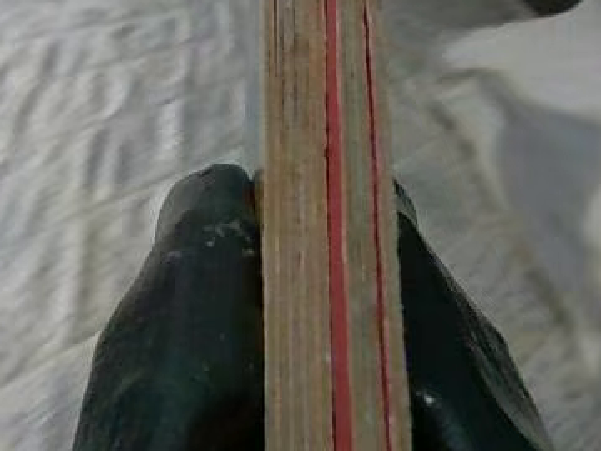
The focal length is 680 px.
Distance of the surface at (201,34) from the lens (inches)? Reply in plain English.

The distance between the lens and the surface at (201,34) is 32 inches.

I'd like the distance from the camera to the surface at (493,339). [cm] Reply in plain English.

The camera sees the surface at (493,339) at a depth of 7 centimeters.

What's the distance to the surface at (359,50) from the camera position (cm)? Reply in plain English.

Looking through the camera, the surface at (359,50) is about 7 centimeters away.

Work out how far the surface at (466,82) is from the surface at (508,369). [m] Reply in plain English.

The distance separating the surface at (466,82) and the surface at (508,369) is roughly 0.66 meters.

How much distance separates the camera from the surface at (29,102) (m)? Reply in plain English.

The camera sees the surface at (29,102) at a depth of 0.62 meters.

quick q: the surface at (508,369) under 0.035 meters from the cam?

Nope.

